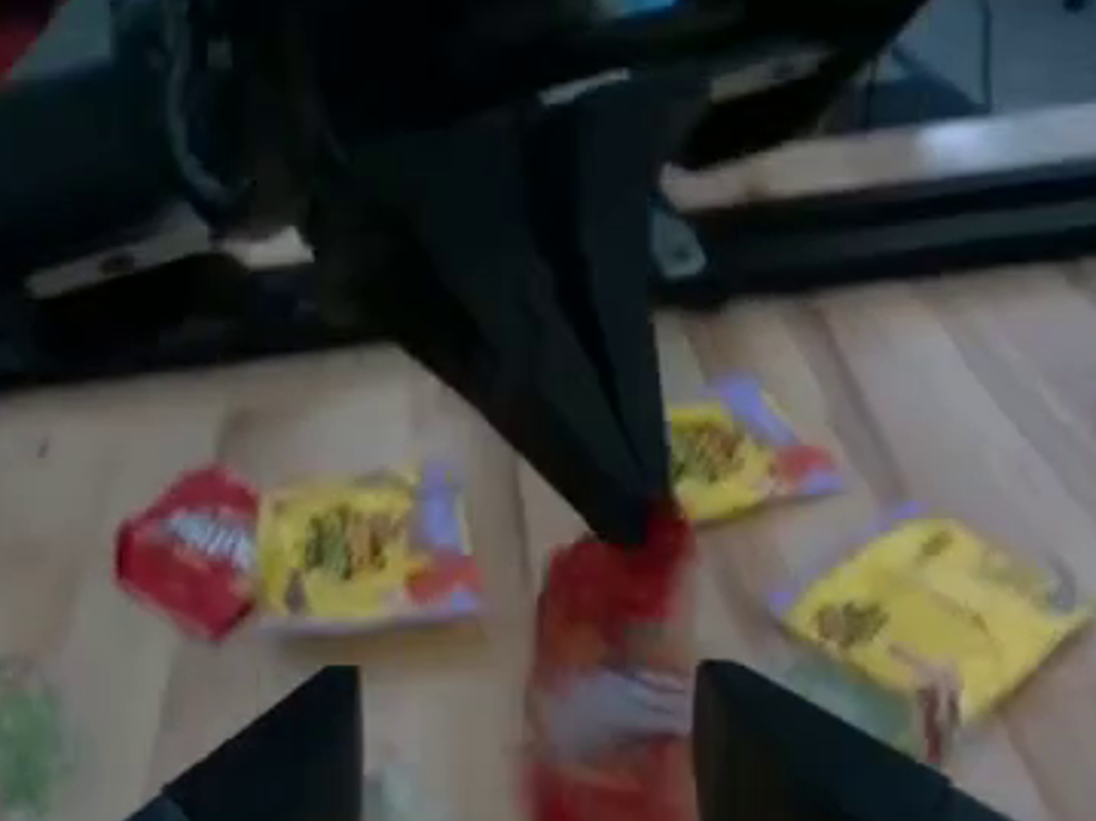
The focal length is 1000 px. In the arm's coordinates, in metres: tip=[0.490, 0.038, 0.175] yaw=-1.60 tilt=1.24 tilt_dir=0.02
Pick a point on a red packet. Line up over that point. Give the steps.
Red packet: at (190, 535)
Where the gripper would land: below the image
Offset right in the image: about -0.127 m
Offset up in the image: about 0.240 m
Image right, in the arm's axes = (cos(yaw), sin(yaw)) = (cos(-1.60), sin(-1.60)) = (-0.029, -1.000)
Image up, in the arm's axes = (-sin(yaw), cos(yaw)) = (1.000, -0.029)
Move = offset right * image right + offset up * image up = -0.127 * (-0.029, -1.000) + 0.240 * (1.000, -0.029) = (0.244, 0.120) m
New position = tip + move = (0.490, 0.038) + (0.244, 0.120) = (0.734, 0.158) m
Length of the move = sqrt(0.244^2 + 0.120^2) = 0.272 m
Lined up already (within 0.02 m)? 0.272 >= 0.02, so no
